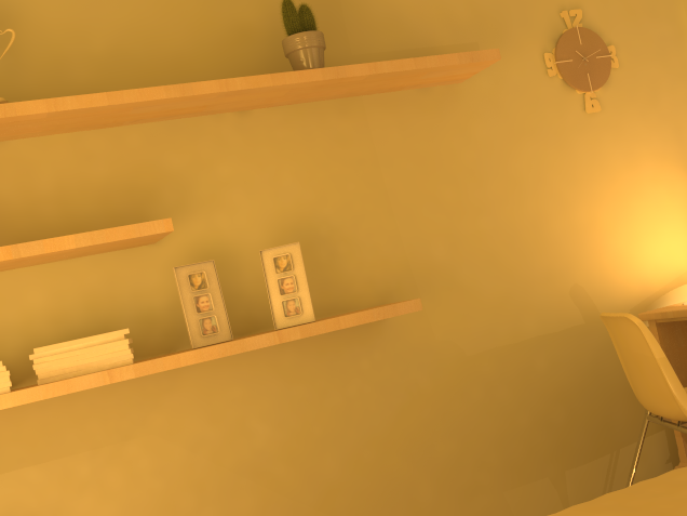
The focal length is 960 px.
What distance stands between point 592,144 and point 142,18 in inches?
72.2

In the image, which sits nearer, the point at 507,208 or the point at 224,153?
the point at 224,153

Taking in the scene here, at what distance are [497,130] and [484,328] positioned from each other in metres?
0.77

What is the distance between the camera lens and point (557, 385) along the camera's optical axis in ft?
12.0

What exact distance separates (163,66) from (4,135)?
0.58 m

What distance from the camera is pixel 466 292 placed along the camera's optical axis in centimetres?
356

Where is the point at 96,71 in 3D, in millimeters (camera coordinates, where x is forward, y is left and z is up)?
(3147, 806, 607)

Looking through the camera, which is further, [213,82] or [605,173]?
[605,173]

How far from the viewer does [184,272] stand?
3029mm

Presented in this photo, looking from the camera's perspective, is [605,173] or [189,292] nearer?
[189,292]

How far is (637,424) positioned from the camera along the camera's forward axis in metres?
3.78

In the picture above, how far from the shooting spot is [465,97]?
12.0ft

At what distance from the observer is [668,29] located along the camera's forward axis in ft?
13.4

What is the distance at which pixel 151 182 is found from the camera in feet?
10.4

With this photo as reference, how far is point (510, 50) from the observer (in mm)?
3766

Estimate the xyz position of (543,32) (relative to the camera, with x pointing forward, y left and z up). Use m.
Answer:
(3.84, -0.81, 0.91)

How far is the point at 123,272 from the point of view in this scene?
3.10 m

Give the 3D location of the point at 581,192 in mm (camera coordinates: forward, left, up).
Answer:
(3814, -955, 264)

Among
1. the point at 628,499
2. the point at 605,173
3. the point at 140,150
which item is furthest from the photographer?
the point at 605,173

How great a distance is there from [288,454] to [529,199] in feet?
4.46

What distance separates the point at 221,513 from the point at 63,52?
62.1 inches

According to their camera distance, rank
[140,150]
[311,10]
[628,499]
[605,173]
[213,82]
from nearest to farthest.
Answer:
1. [628,499]
2. [213,82]
3. [140,150]
4. [311,10]
5. [605,173]

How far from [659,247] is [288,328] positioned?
5.83 ft
